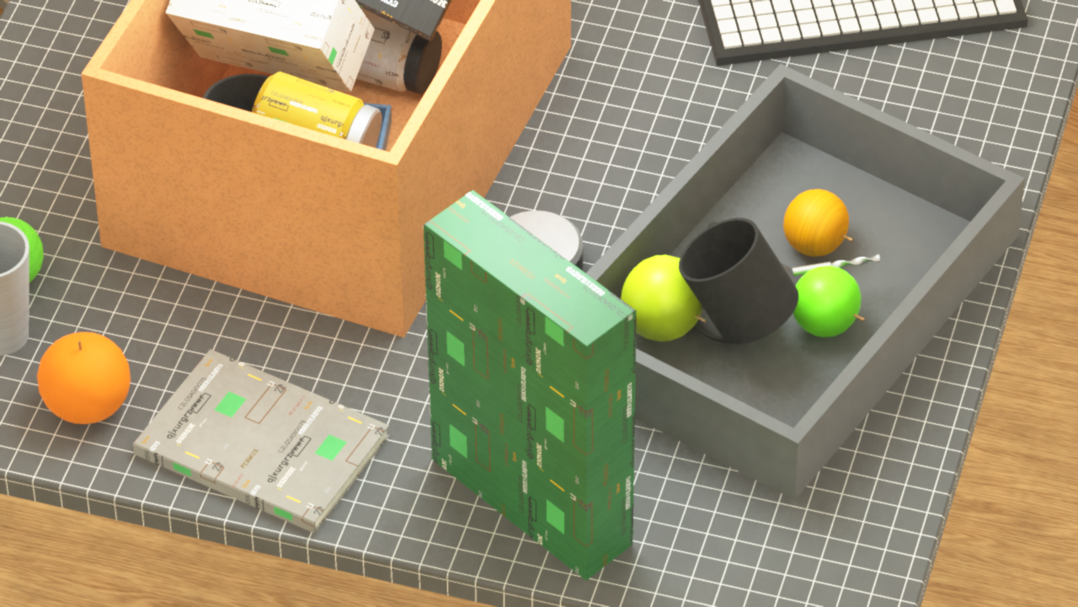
Q: What's the camera's distance to the box at 530,384? Use m.
A: 3.7
Q: I want to know how far the mug at 739,280 is from the camera. Use m.
A: 3.8
Q: Estimate how far from the lens the book at 262,440 is. Use m.
A: 3.9
Q: The spot at 741,190 is how far from the camera? Use m.
A: 4.1
Q: Would you say the spot at 345,88 lies more than 2.7 m from where the camera is?
A: Yep.
Q: What depth does the camera see the spot at 778,497 at? Use m.
A: 3.8
Q: Quick one: depth of the spot at 536,511? Use m.
A: 3.8
